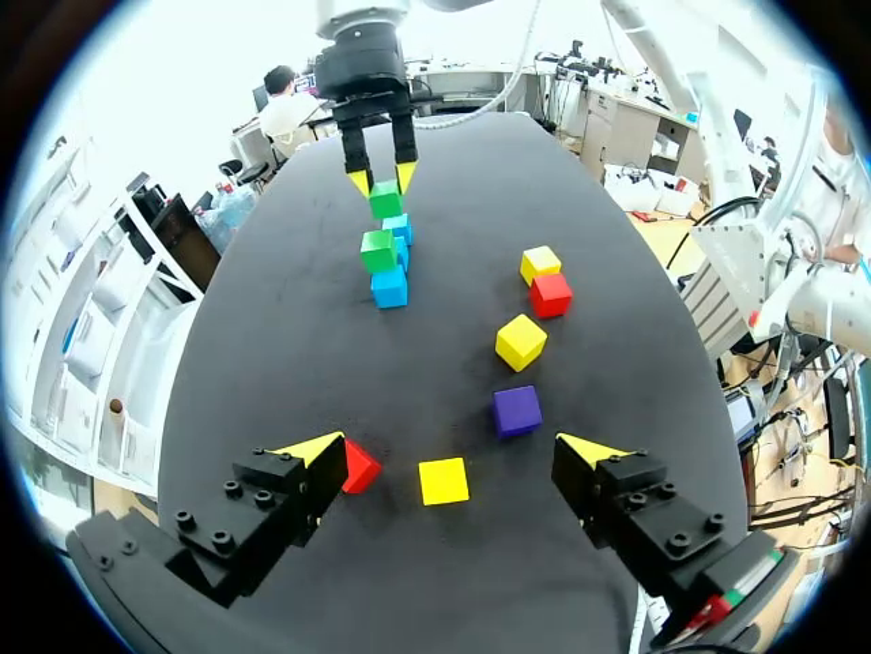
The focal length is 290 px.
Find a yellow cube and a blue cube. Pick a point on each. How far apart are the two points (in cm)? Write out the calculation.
Yellow cube: pixel (521, 339), depth ≈ 22.3 cm
Blue cube: pixel (388, 285), depth ≈ 26.5 cm
Offset across the image ≈ 12.6 cm
Depth offset = 26.5 - 22.3 = 4.2 cm
Straight-line distance = √(offset across the image² + depth offset²) = √(12.6² + 4.2²) = 13.3 cm
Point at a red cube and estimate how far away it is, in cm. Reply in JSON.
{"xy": [551, 292], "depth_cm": 24.7}
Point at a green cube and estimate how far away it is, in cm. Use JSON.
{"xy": [379, 245], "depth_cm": 25.2}
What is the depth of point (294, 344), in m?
0.273
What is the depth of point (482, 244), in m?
0.330
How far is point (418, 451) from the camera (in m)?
0.211
